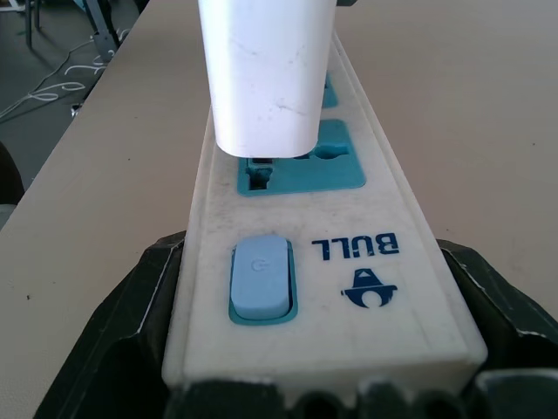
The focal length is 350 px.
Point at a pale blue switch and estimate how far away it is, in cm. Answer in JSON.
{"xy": [259, 275], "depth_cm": 6.8}
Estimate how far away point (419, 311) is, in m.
0.06
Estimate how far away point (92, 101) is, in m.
0.22
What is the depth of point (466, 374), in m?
0.06
